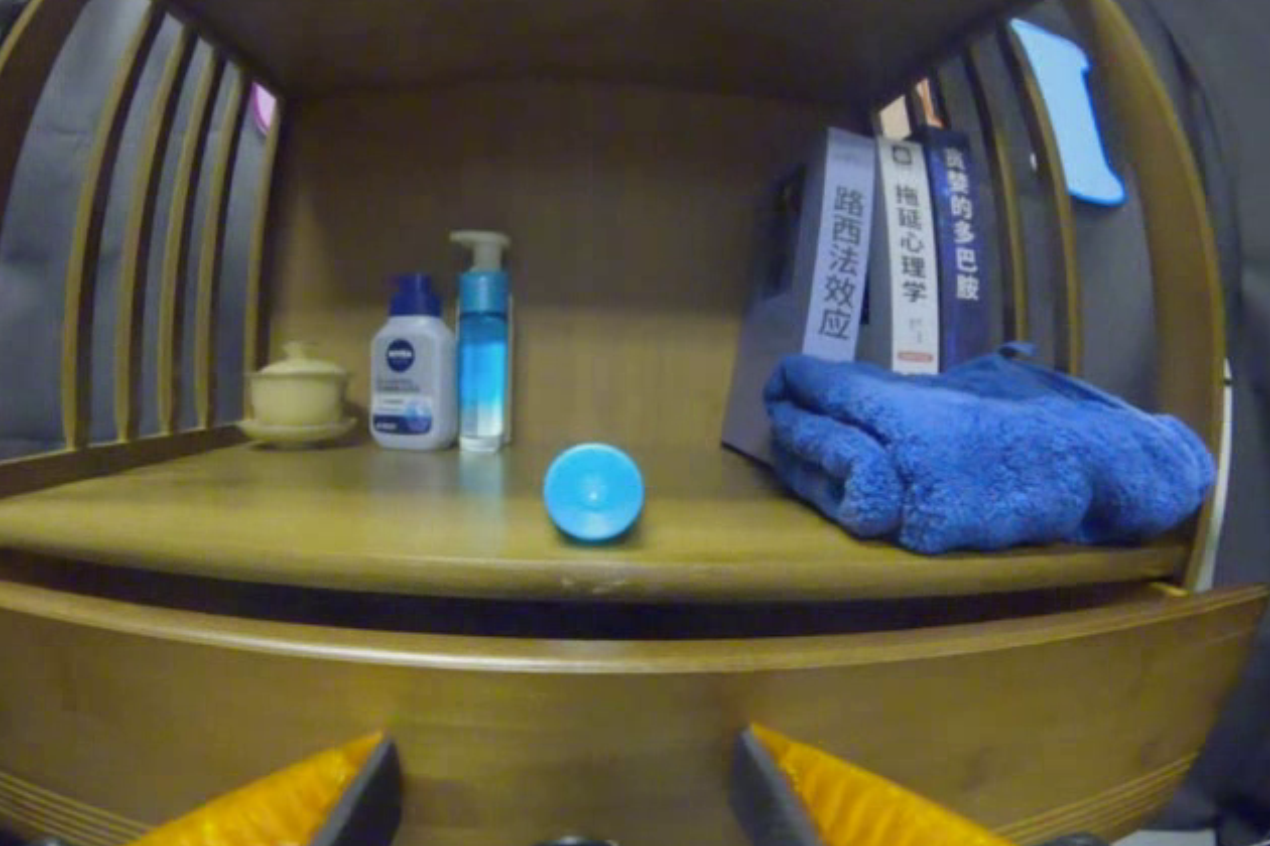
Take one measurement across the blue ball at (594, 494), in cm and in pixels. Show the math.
Real size ~ 3.2 cm
Opposite edges: (543, 494), (646, 494)
Size in pixels = 646 - 543 = 103 px
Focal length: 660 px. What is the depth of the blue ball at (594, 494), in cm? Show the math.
Depth = focal length * real size / size in pixels = 660 * 3.2 / 103 = 20.5 cm
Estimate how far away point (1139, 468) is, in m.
0.177
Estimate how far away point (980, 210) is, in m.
0.329
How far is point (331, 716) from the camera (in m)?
0.138
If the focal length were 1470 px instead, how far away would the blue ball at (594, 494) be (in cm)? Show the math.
Depth = focal length * real size / size in pixels = 1470 * 3.2 / 103 = 45.7 cm
